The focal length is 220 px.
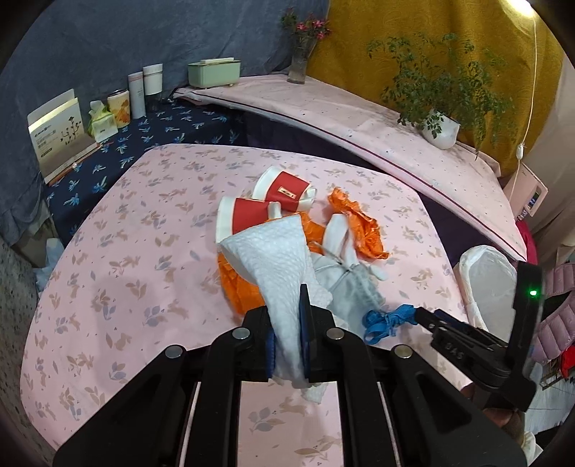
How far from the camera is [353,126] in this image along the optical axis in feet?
1.927

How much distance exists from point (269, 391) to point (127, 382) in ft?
0.512

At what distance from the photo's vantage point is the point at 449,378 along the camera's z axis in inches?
7.38

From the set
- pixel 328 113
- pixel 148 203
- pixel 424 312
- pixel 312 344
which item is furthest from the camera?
pixel 328 113

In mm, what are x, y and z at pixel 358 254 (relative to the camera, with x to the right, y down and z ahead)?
(90, 28, 274)

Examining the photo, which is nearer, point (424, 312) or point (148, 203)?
point (424, 312)

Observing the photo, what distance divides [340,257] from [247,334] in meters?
0.192

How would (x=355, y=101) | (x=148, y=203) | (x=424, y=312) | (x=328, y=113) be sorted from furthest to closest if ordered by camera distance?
(x=355, y=101), (x=328, y=113), (x=148, y=203), (x=424, y=312)

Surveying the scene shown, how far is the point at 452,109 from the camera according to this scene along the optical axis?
60.8 cm

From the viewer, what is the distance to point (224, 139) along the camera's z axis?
716 millimetres

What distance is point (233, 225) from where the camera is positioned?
0.898 feet

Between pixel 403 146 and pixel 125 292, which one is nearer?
pixel 125 292

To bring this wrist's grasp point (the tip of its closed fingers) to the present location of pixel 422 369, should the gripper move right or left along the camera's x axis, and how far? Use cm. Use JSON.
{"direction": "right", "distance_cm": 4.3}

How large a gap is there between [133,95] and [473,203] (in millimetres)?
1156

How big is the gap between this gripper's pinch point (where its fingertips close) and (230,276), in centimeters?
10.0

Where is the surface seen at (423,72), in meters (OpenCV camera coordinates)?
(0.569, -0.673, 0.610)

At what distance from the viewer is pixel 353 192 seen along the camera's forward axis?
0.413m

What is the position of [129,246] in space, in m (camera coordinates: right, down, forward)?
(-0.230, 0.020, 0.261)

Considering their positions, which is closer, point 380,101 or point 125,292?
point 125,292

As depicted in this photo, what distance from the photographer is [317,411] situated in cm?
16.6

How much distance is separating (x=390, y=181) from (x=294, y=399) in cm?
47.9

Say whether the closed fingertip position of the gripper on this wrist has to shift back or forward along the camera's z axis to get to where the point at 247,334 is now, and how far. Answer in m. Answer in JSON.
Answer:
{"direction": "back", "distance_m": 0.057}

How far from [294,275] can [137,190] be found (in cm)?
38.5

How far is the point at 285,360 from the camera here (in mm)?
85

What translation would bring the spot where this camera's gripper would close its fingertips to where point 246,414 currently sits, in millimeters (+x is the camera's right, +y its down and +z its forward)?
(-40, 139, 27)

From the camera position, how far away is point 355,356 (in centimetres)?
6.1

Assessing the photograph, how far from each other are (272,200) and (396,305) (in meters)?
0.227
